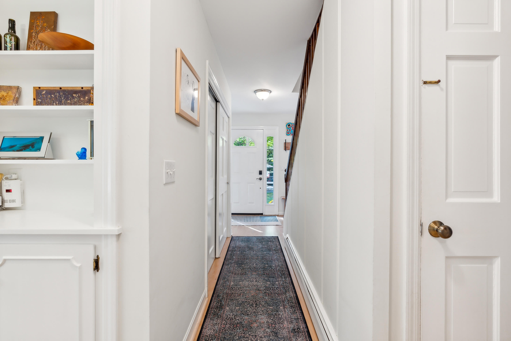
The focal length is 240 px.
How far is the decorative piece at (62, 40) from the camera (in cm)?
127.5
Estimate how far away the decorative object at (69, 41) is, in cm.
127.5
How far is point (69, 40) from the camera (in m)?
1.222
